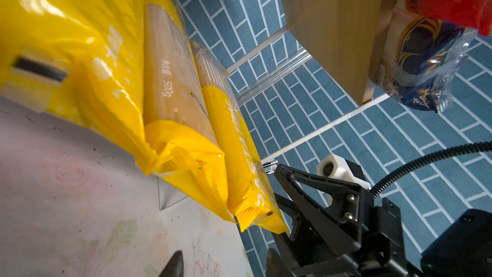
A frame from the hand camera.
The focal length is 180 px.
the yellow packet seen at column 251, row 203 ahead of fingertips along the gripper's axis (inches):
1
the yellow packet seen at column 251, row 203 left/right of gripper:
right
